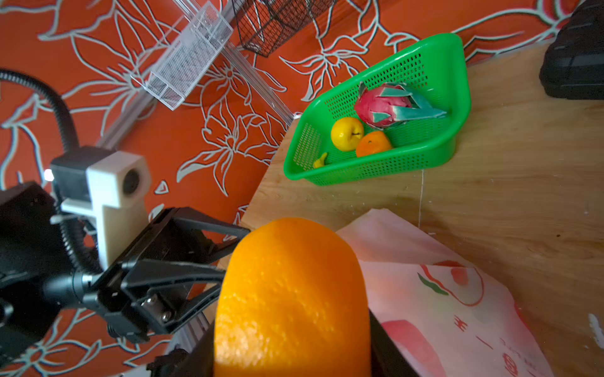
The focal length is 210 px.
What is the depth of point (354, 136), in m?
0.498
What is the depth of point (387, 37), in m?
0.499
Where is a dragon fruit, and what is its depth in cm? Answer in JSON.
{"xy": [387, 105], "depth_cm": 42.9}
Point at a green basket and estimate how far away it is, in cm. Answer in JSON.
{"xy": [428, 66], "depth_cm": 43.0}
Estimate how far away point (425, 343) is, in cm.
15.3
